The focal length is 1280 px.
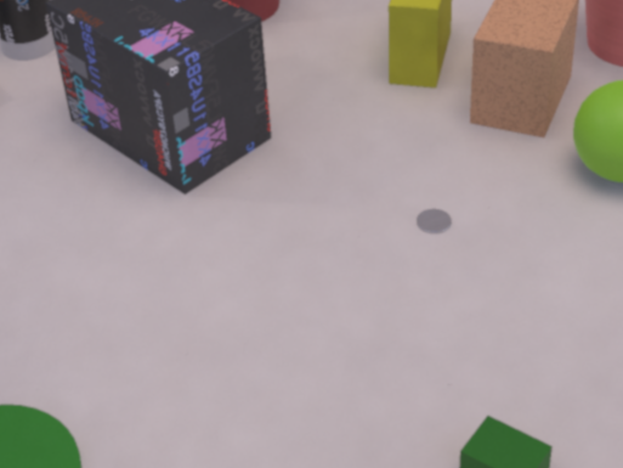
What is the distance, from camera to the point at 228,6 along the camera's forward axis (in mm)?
805

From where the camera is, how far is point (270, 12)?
0.967 metres

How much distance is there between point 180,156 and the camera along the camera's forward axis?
2.621 ft

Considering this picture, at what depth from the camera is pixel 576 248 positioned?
767mm

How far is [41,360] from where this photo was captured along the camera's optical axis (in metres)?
0.720

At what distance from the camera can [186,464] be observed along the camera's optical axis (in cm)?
66.1

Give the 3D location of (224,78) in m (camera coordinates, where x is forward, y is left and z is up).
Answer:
(0.796, 0.054, 0.097)

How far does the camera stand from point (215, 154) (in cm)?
82.4

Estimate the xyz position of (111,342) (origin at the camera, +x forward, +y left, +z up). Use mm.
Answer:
(728, 114, -62)

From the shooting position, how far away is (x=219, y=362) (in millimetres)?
712

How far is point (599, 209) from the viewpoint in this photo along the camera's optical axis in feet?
2.597

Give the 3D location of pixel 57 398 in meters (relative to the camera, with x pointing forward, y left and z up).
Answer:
(0.698, 0.139, -0.090)
